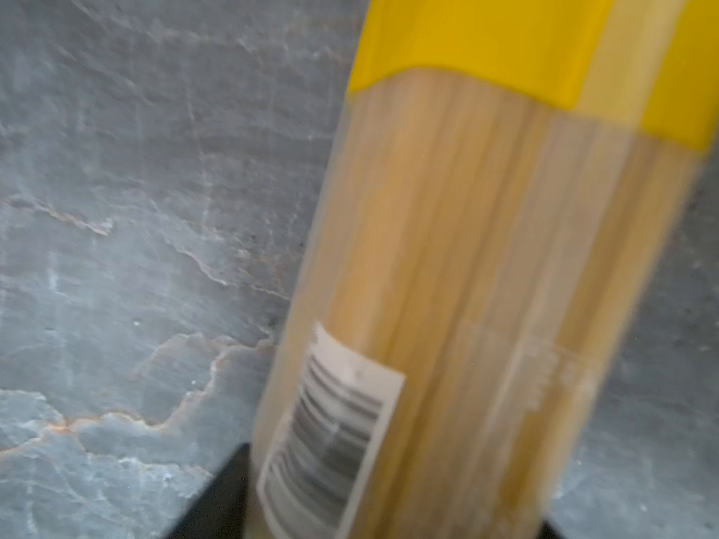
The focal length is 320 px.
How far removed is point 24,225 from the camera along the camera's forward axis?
0.340 feet

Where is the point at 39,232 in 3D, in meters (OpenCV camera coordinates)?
(-0.101, -0.011, 0.103)

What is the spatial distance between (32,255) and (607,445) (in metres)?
0.184

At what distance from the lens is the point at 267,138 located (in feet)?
0.305

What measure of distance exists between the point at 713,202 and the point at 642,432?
0.061 meters

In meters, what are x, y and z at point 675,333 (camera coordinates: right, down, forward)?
(0.086, 0.016, 0.087)

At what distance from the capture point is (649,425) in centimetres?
9.0

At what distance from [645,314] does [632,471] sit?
0.144ft

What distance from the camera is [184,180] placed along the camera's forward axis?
9.7 cm

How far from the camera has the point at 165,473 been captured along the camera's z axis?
10.8 centimetres

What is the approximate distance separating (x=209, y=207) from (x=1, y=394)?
98mm

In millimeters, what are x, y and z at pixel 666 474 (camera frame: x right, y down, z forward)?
(88, 55, 92)

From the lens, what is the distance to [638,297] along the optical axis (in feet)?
0.285

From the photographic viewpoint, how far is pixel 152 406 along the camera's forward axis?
106 millimetres

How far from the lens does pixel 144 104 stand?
0.096 meters

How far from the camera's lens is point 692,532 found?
9.3 cm

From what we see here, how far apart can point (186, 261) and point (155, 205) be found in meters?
0.018

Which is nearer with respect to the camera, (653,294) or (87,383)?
(653,294)

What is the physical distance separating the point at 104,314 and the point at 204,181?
0.052 metres
